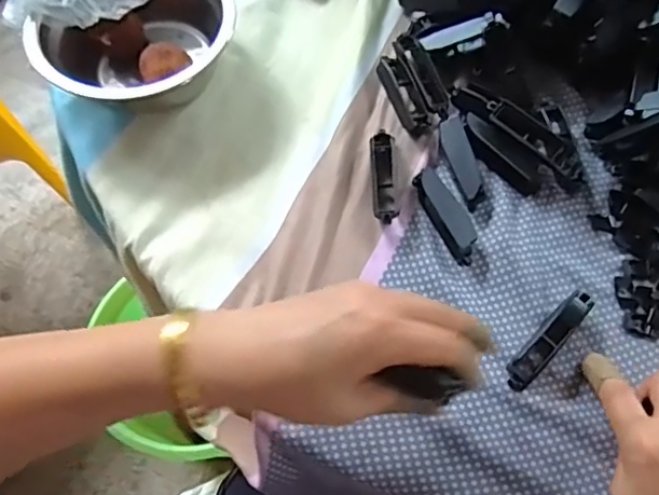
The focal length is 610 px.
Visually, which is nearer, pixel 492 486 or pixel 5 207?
pixel 492 486

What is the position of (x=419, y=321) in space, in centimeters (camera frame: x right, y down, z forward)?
(4.2, 3.5, 27.7)

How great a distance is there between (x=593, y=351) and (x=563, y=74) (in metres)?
0.22

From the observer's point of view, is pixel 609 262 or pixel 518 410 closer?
pixel 518 410

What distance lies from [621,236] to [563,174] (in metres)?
0.06

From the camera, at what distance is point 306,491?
0.41m

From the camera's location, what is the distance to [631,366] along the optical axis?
0.35 meters

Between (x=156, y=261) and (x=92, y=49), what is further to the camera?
(x=92, y=49)

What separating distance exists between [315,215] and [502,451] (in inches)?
7.55

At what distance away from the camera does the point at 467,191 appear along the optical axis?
40.8 centimetres

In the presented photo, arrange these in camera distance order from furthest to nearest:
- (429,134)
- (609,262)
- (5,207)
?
(5,207), (429,134), (609,262)

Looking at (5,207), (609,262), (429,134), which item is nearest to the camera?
(609,262)

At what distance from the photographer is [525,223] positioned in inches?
15.91

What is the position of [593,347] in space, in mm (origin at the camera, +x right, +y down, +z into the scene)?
(168, 64, 363)

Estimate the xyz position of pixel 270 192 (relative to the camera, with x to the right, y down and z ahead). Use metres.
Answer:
(-0.039, -0.037, 0.437)

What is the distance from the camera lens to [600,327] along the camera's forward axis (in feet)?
1.21

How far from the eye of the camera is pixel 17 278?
4.442 ft

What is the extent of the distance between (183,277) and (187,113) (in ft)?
0.44

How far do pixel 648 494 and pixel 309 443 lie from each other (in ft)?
0.61

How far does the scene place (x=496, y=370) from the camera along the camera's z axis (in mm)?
359

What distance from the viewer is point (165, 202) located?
0.44 metres

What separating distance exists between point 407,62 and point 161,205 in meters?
0.21

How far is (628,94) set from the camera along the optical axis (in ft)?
1.38
